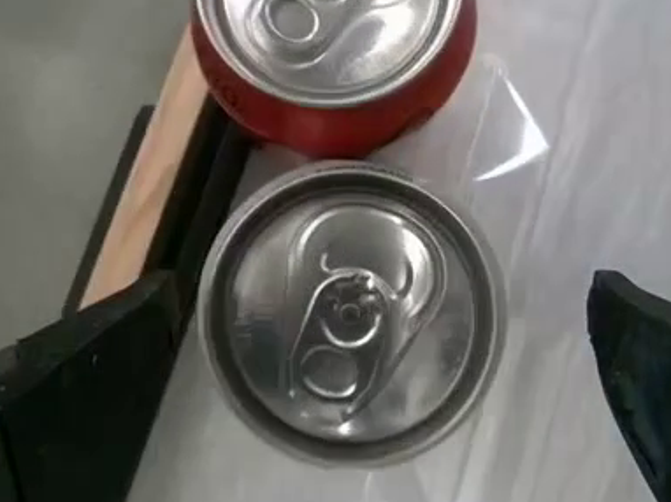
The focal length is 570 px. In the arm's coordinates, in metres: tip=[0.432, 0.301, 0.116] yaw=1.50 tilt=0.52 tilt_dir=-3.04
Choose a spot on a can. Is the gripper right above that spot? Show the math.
Can: pixel (350, 301)
Where the gripper would land: (385, 302)
Gap right in the image ~ -0.006 m
Gap up in the image ~ 0.001 m
Image right, in the arm's axes = (cos(yaw), sin(yaw)) = (cos(1.50), sin(1.50)) = (0.071, 0.997)
Image up, in the arm's axes = (-sin(yaw), cos(yaw)) = (-0.997, 0.071)
Move = gap right * image right + gap up * image up = -0.006 * (0.071, 0.997) + 0.001 * (-0.997, 0.071) = (-0.001, -0.006) m
New position = tip + move = (0.432, 0.301) + (-0.001, -0.006) = (0.431, 0.295) m
Distance to move = sqrt((-0.001)**2 + (-0.006)**2) = 0.006 m
Lined up (within 0.02 m)? 0.006 < 0.02, so yes
